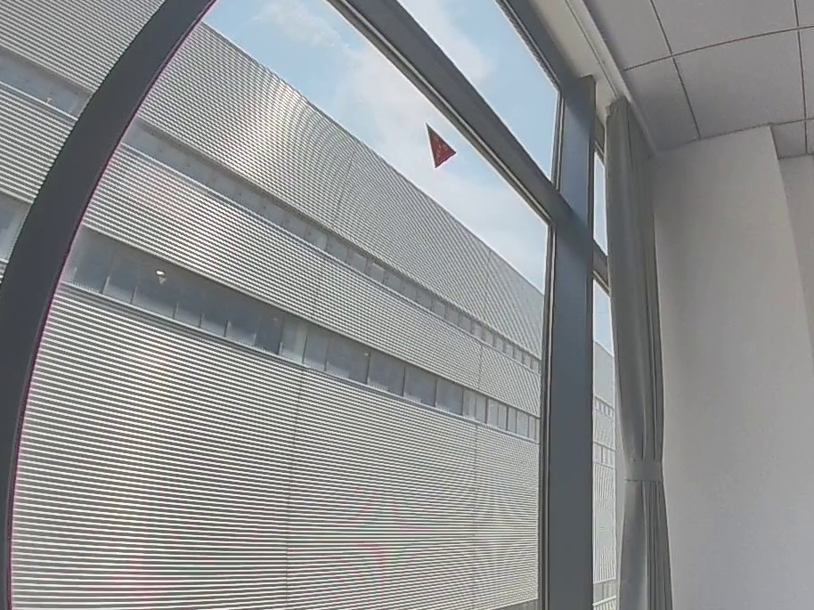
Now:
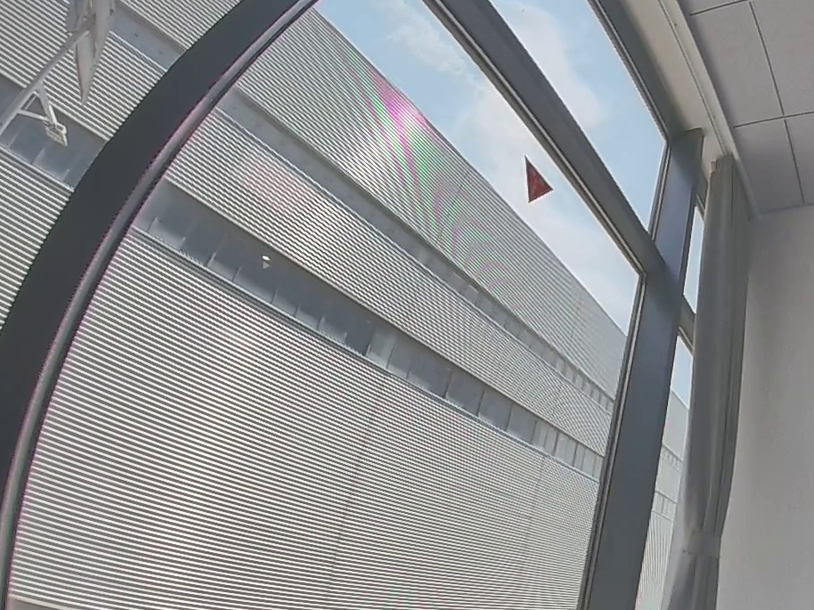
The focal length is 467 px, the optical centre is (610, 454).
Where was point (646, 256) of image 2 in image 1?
[553, 205]
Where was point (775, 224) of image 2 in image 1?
[673, 161]
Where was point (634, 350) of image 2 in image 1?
[553, 303]
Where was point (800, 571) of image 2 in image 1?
[739, 482]
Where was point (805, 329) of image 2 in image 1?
[713, 257]
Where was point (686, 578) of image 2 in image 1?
[635, 503]
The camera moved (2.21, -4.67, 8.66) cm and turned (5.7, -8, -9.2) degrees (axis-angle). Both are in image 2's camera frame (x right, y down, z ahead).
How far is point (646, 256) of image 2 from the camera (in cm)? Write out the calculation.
Same point in image 1: (553, 205)
Lens distortion: too large to triangulate
Estimated depth ≈ 148.9 cm
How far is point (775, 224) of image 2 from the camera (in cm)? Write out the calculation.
Same point in image 1: (673, 161)
Lens distortion: too large to triangulate
Estimated depth ≈ 216.4 cm
